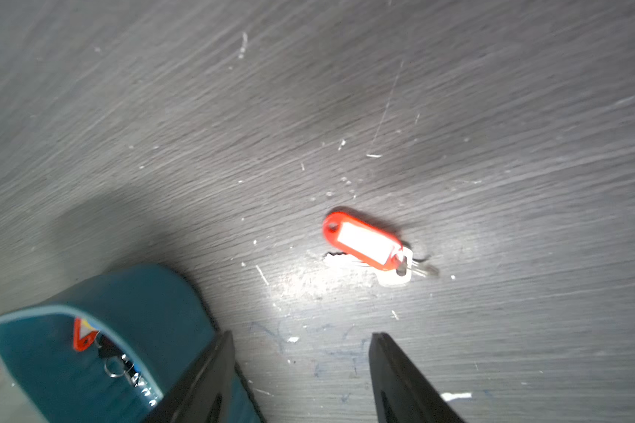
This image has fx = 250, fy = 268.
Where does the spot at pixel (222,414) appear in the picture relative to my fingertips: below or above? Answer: below
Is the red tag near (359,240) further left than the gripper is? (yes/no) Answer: no
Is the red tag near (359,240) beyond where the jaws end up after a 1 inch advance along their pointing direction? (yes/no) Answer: yes
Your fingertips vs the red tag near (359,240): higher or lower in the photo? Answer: lower
